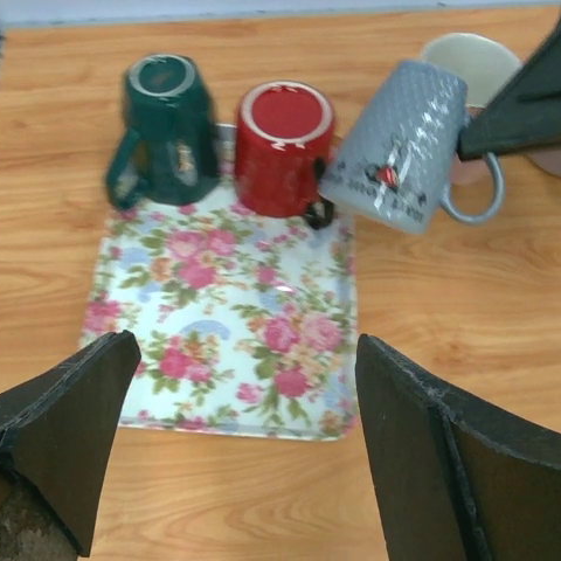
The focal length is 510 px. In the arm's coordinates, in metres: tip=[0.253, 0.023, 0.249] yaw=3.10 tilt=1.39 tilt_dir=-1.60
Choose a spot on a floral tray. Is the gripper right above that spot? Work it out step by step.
Floral tray: pixel (226, 283)
Going straight down, the gripper lands at: (241, 471)
Gap right in the image ≈ -0.015 m
Gap up in the image ≈ 0.151 m
Image right, in the arm's axes = (cos(yaw), sin(yaw)) = (cos(3.10), sin(3.10)) = (-0.999, 0.042)
Image up, in the arm's axes = (-sin(yaw), cos(yaw)) = (-0.042, -0.999)
Move = gap right × image right + gap up × image up = -0.015 × (-0.999, 0.042) + 0.151 × (-0.042, -0.999) = (0.009, -0.151) m
New position = tip + move = (0.253, 0.023) + (0.009, -0.151) = (0.262, -0.128) m
Distance to move = √(0.009² + (-0.151)²) = 0.151 m
Lined up (within 0.02 m)? 0.151 ≥ 0.02, so no
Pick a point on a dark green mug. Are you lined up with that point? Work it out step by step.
Dark green mug: pixel (164, 163)
Going straight down, the gripper lands at: (241, 471)
Gap right in the image ≈ -0.068 m
Gap up in the image ≈ 0.233 m
Image right, in the arm's axes = (cos(yaw), sin(yaw)) = (cos(3.10), sin(3.10)) = (-0.999, 0.042)
Image up, in the arm's axes = (-sin(yaw), cos(yaw)) = (-0.042, -0.999)
Move = gap right × image right + gap up × image up = -0.068 × (-0.999, 0.042) + 0.233 × (-0.042, -0.999) = (0.058, -0.236) m
New position = tip + move = (0.253, 0.023) + (0.058, -0.236) = (0.311, -0.213) m
Distance to move = √(0.058² + (-0.236)²) = 0.243 m
Lined up (within 0.02 m)? 0.243 ≥ 0.02, so no
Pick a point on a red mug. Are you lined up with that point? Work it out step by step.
Red mug: pixel (284, 134)
Going straight down, the gripper lands at: (241, 471)
Gap right in the image ≈ 0.030 m
Gap up in the image ≈ 0.235 m
Image right, in the arm's axes = (cos(yaw), sin(yaw)) = (cos(3.10), sin(3.10)) = (-0.999, 0.042)
Image up, in the arm's axes = (-sin(yaw), cos(yaw)) = (-0.042, -0.999)
Move = gap right × image right + gap up × image up = 0.030 × (-0.999, 0.042) + 0.235 × (-0.042, -0.999) = (-0.040, -0.234) m
New position = tip + move = (0.253, 0.023) + (-0.040, -0.234) = (0.213, -0.211) m
Distance to move = √((-0.040)² + (-0.234)²) = 0.237 m
Lined up (within 0.02 m)? 0.237 ≥ 0.02, so no
